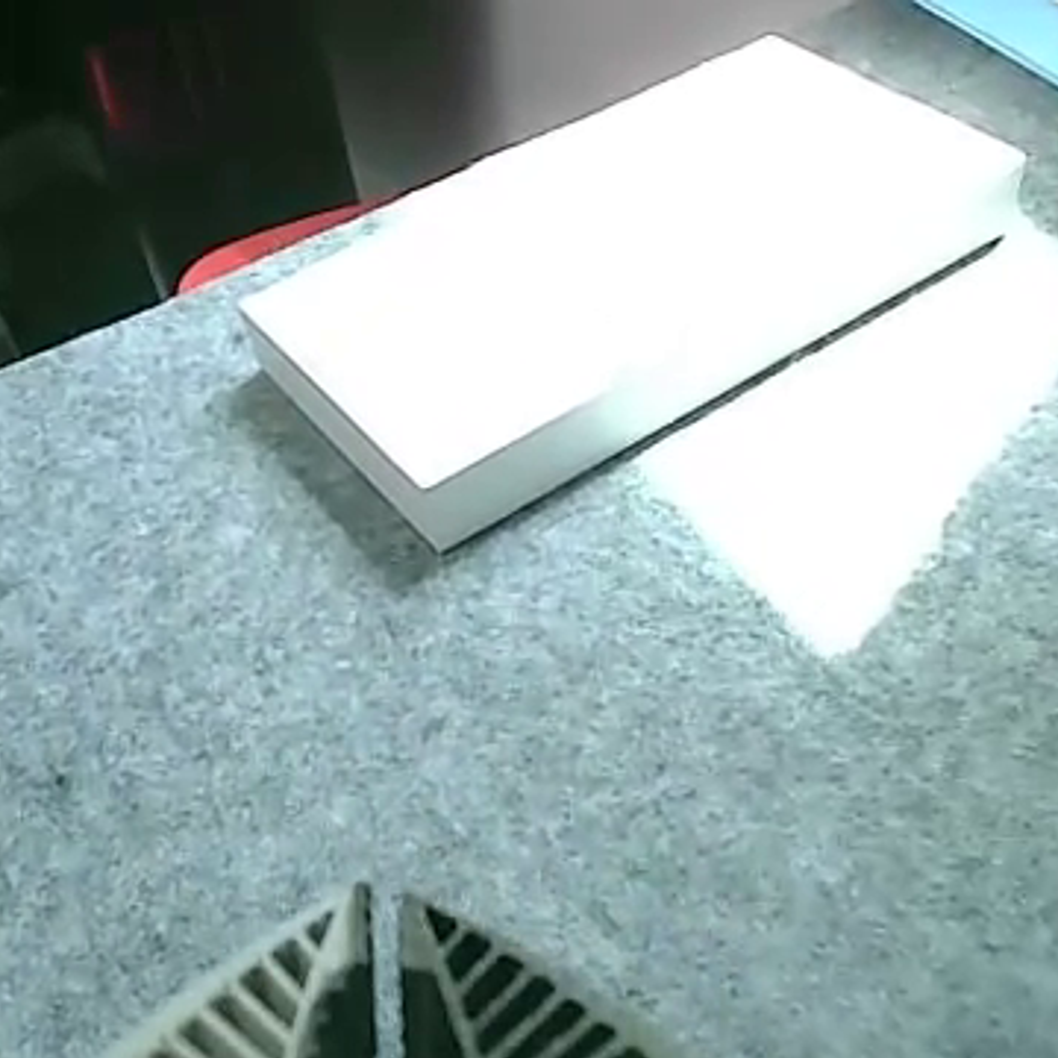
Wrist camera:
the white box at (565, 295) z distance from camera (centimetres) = 34.2
